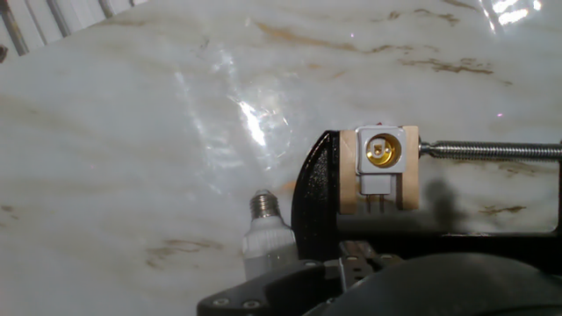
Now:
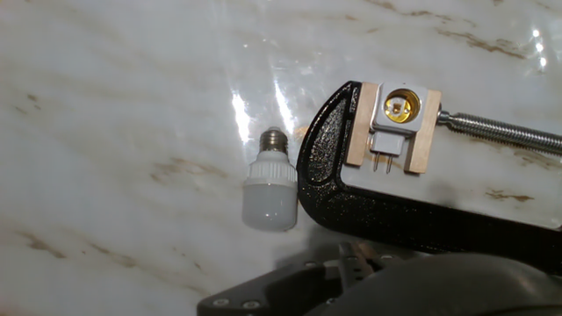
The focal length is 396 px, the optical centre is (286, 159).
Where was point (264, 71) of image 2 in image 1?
[240, 134]
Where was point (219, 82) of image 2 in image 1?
[196, 155]
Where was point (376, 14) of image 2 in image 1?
[339, 57]
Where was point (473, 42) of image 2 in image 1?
[438, 67]
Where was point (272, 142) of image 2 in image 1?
[263, 207]
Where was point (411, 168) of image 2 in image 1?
[404, 207]
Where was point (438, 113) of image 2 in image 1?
[419, 146]
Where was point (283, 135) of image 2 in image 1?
[272, 197]
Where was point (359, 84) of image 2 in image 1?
[337, 133]
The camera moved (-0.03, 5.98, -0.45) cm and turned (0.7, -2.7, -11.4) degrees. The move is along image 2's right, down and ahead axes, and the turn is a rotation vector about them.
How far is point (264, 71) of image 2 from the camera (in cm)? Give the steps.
Match in image 1: (240, 134)
Lens distortion: small
Corrected for the turn = (240, 134) rotated by (-0.7, 2.7, 11.4) degrees = (264, 132)
Disparity in y = 132 - 71 = 61 px
Pixels from centre = 132 - 159 = -27 px
Depth = (focal length × move down - pixels from centre × move ahead) / disparity = (396 × 5.98 - (-27) × (-0.45)) / 61 = (2368.08 - 12.15) / 61 = 2355.93 / 61 = 38.6 cm
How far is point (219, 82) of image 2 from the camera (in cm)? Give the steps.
Match in image 1: (196, 155)
Lens distortion: small
Corrected for the turn = (196, 155) rotated by (-0.7, 2.7, 11.4) degrees = (217, 144)
Disparity in y = 144 - 82 = 62 px
Pixels from centre = 144 - 159 = -15 px
Depth = (focal length × move down - pixels from centre × move ahead) / disparity = (396 × 5.98 - (-15) × (-0.45)) / 62 = (2368.08 - 6.75) / 62 = 2361.33 / 62 = 38.1 cm
